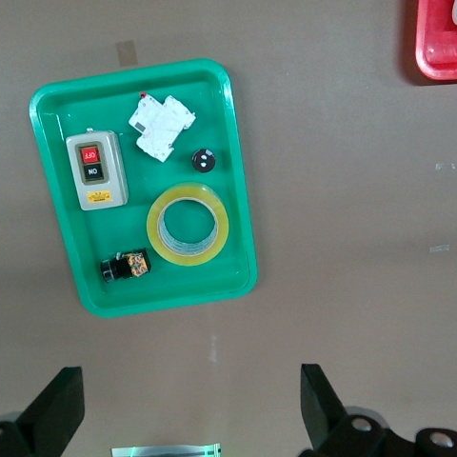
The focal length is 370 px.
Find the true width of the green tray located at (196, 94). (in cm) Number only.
26.3
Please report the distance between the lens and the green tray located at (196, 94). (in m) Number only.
0.499
